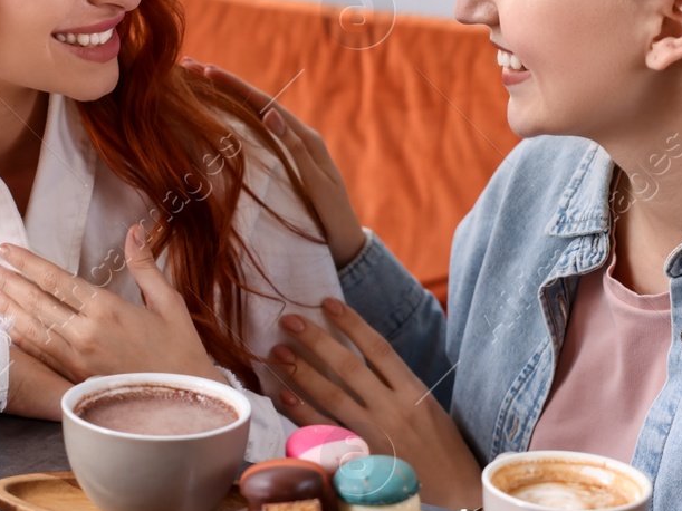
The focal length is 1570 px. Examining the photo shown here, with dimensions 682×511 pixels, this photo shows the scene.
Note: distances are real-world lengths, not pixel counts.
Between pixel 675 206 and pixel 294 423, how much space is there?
0.48 m

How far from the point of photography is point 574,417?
1.80 m

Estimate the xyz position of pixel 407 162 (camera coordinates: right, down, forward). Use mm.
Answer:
(110, -156, 2664)

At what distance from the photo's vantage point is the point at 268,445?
1.62 metres

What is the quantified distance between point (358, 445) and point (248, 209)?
669mm

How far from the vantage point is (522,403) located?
1832mm

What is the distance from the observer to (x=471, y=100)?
2617 millimetres

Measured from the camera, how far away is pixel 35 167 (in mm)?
1862

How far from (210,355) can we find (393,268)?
31cm

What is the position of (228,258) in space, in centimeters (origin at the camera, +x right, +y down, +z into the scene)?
(-13, 0, 184)

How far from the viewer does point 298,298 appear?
1917 mm

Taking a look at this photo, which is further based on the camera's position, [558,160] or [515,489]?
[558,160]

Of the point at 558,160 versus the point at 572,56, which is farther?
the point at 558,160

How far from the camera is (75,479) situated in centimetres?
132

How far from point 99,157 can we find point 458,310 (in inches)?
20.1

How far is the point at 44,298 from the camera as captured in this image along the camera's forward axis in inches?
63.9

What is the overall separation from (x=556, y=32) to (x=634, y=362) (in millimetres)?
376

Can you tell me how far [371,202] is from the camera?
105 inches

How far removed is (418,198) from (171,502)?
4.87 feet

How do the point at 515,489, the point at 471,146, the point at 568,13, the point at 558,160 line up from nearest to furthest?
the point at 515,489, the point at 568,13, the point at 558,160, the point at 471,146

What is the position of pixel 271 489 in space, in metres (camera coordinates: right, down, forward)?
(-0.05, 0.18, 1.19)

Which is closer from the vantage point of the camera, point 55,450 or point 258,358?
point 55,450

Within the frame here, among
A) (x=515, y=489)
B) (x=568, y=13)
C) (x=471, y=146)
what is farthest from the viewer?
(x=471, y=146)
